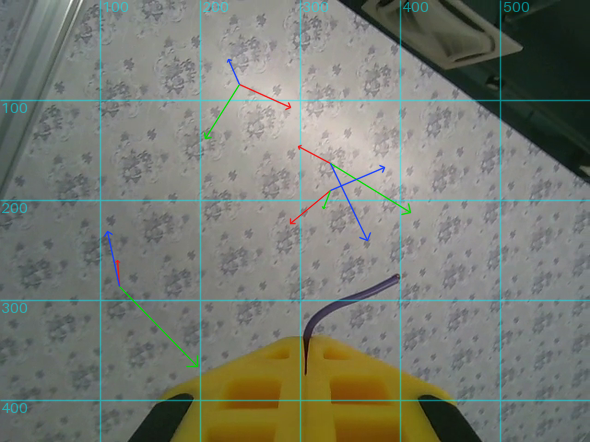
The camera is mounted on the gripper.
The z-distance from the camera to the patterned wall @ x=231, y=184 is 505 millimeters.
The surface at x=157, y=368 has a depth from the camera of 554 millimeters.
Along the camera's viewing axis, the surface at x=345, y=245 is 563 millimeters out.
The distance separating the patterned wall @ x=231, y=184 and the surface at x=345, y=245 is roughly 196 millimeters.
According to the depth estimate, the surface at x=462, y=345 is 659 millimeters from the camera.
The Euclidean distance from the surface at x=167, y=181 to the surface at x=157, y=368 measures 292 millimeters.
